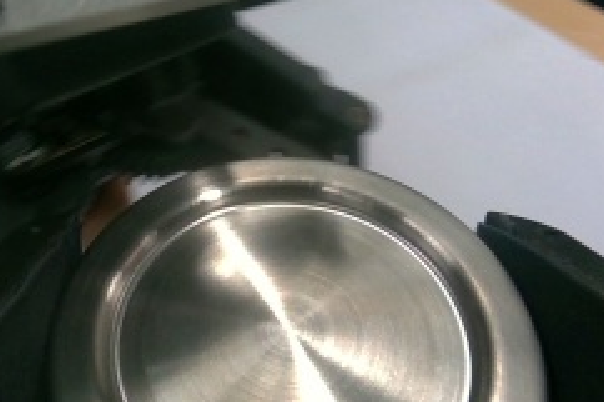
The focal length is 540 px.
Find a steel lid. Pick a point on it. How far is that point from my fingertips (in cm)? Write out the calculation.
Where the fingertips would meet: at (274, 245), depth: about 11.2 cm
Steel lid: at (300, 373), depth: about 7.2 cm
Forward = object depth - fingertip depth = 7.2 - 11.2 = -4.0 cm
Right of the fingertips: about 0.0 cm
Down from the fingertips: about 1.5 cm
Straight-line distance = sqrt(forward^2 + right^2 + down^2) = sqrt((-4.0)^2 + 0.0^2 + 1.5^2) = 4.3 cm
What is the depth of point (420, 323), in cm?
7.6
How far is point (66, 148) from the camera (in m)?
0.102
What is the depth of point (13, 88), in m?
0.071
